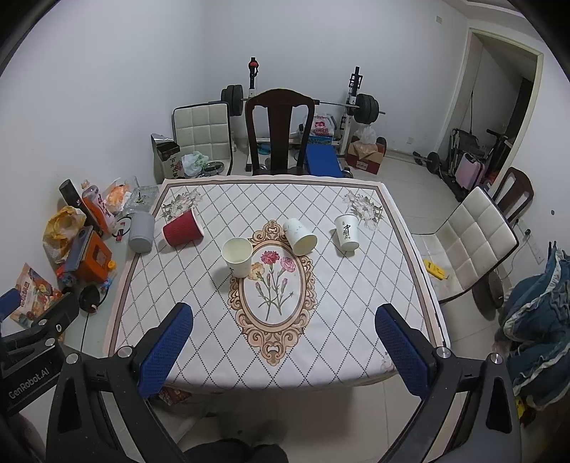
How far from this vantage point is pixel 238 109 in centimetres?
177.2

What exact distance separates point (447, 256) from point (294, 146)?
185.4cm

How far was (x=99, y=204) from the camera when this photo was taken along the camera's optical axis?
0.514m

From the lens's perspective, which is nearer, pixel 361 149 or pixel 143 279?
pixel 143 279

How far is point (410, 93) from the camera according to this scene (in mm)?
1834

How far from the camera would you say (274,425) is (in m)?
0.813

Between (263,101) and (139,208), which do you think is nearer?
(139,208)

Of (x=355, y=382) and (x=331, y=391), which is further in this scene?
(x=331, y=391)

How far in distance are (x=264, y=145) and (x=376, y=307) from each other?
2.264 m

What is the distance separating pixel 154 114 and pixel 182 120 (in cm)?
27.7

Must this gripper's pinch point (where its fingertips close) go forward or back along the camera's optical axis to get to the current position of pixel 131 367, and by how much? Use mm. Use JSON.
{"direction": "back", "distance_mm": 67}

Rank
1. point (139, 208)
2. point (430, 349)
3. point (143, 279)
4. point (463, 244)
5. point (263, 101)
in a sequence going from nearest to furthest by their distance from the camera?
point (430, 349)
point (143, 279)
point (139, 208)
point (463, 244)
point (263, 101)

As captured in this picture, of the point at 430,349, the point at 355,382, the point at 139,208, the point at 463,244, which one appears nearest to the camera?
the point at 430,349

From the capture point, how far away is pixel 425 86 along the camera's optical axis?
170.8 centimetres

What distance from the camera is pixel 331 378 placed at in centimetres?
39.9

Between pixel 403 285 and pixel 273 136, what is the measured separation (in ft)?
3.713

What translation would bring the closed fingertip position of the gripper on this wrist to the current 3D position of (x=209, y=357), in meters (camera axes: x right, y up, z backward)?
(-0.164, -0.216, -0.286)

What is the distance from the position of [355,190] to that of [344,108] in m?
1.861

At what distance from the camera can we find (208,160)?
1365mm

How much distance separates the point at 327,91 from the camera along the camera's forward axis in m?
1.921

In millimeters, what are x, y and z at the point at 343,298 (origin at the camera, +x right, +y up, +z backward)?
(151, -140, -523)

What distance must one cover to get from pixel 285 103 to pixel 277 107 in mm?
57

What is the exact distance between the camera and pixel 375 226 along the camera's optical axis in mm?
682

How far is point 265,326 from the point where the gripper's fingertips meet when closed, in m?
0.378

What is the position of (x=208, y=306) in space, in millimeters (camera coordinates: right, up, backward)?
(-179, -155, -491)

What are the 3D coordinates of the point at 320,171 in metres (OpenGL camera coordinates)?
(0.307, 0.592, -1.745)

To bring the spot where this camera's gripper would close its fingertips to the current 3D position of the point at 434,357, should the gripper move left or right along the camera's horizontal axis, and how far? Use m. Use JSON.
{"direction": "right", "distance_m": 0.062}
